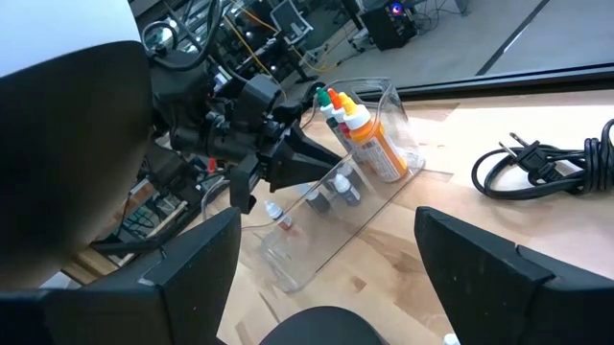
Need the closer of pixel (333, 190) and pixel (151, 167) to the camera.
Answer: pixel (333, 190)
Which is closer to where the photo was taken from, pixel (332, 198) or pixel (372, 269)?
Answer: pixel (372, 269)
Camera distance of pixel (158, 82)? Report lengths in meters.
Answer: 0.318 m
how far away is pixel (372, 269) from pixel (158, 82)
Report lengths in meters.
Answer: 0.283 m
Distance of pixel (253, 45) relative to pixel (333, 190)? Report lengths in meters.
Answer: 4.643 m
Distance of pixel (594, 68) relative to pixel (332, 198)? Report lengths in meters.
Answer: 0.284 m
I'd like the distance from the camera to pixel (594, 68). Report lengths in meters.
Answer: 0.292 m
